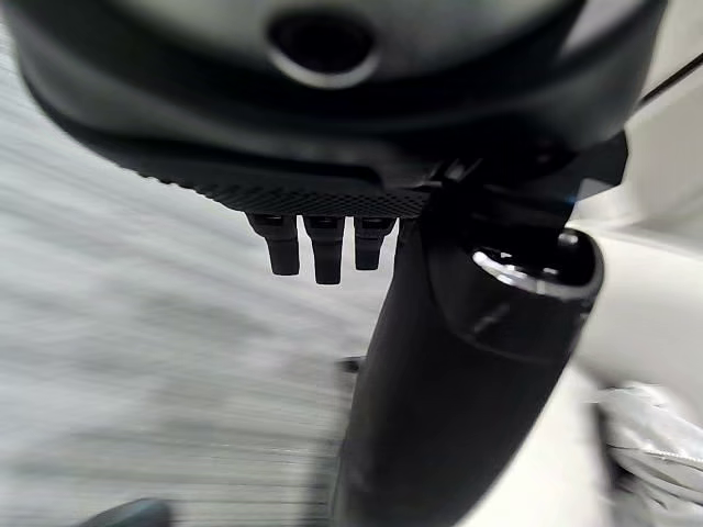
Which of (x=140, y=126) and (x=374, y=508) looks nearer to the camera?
(x=140, y=126)

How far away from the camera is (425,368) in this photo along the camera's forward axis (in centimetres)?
7.0

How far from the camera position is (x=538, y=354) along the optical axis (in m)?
0.06

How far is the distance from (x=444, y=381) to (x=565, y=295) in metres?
0.03

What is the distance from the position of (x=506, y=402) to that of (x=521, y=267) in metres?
0.03

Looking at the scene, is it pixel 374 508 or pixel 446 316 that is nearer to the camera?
pixel 446 316

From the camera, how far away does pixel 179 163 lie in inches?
2.36

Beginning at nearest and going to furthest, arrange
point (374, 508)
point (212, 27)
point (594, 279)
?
point (212, 27) → point (594, 279) → point (374, 508)

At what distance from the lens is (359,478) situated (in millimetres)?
95

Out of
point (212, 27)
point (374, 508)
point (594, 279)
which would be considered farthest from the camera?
point (374, 508)

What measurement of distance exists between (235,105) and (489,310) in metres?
0.05

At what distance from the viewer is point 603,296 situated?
20.29 inches

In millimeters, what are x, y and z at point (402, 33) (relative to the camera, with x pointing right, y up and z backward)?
(4, 31, -42)

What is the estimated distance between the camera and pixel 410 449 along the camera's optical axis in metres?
0.08

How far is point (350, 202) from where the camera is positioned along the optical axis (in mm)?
77

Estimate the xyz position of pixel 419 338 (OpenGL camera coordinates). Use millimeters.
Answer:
(11, -13, -70)

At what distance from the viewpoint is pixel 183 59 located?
0.04m

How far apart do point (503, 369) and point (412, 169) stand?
42 mm

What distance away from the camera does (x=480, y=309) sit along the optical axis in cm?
6.2

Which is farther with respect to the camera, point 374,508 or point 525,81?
point 374,508

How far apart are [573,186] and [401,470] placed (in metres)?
0.08

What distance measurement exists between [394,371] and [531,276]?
3.5 cm

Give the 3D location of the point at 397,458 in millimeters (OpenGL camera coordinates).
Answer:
(7, -45, -83)
